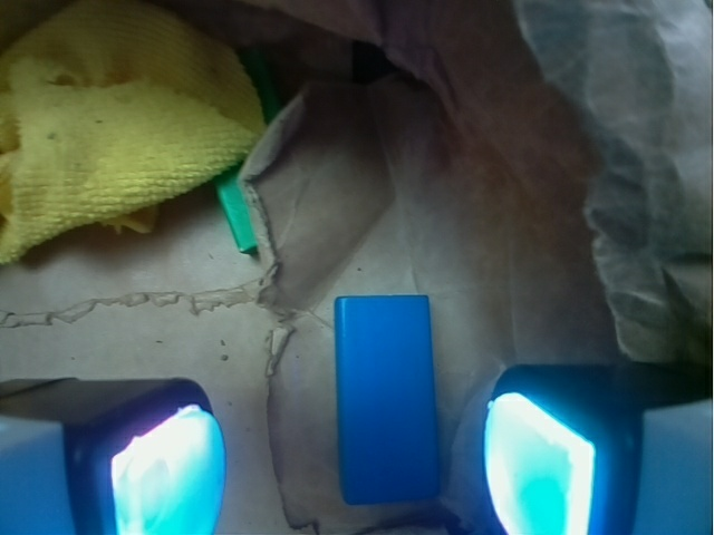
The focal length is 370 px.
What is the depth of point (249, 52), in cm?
12.0
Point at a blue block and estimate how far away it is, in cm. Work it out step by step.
Position in the image: (383, 333)
Opposite edges: (382, 296), (391, 501)
Size in pixels = √((391 - 382)² + (501 - 296)²) = 205 px
Physical size ≈ 6.2 cm
Distance = focal length × physical size / size in pixels = 370 × 6.2 / 205 = 11.2 cm
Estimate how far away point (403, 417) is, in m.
0.112
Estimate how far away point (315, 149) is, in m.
0.119
